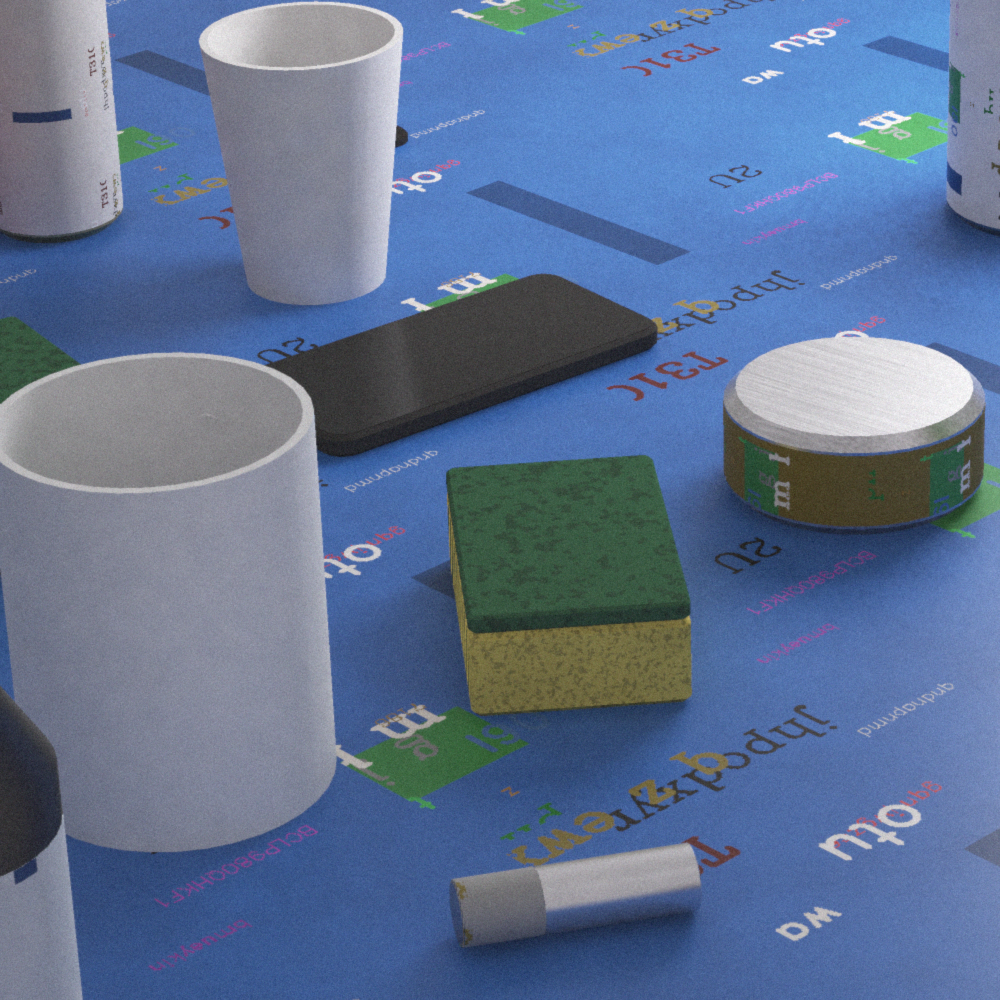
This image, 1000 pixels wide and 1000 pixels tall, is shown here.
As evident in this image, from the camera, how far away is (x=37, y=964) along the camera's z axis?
865 millimetres

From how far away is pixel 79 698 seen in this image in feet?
3.289

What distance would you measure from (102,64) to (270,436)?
15.58 inches

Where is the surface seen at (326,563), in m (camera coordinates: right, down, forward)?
(-0.055, 0.020, 1.171)

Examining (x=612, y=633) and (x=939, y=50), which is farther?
(x=939, y=50)

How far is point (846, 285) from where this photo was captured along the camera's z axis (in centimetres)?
135.5

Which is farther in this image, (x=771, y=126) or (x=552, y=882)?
(x=771, y=126)

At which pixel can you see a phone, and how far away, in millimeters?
[460, 360], 1287 millimeters

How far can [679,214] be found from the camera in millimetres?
1422

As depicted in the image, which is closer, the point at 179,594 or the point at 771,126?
the point at 179,594

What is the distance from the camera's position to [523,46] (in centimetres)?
160.2

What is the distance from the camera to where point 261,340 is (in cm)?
132.9

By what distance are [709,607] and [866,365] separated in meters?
0.120

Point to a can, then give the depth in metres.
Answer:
(854,435), 1.160 metres

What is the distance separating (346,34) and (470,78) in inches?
8.09

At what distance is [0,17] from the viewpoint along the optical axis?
137.6 cm

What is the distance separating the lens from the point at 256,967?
96.6cm

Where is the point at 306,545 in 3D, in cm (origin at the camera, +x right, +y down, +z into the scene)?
(-5.3, 1.3, 100.8)
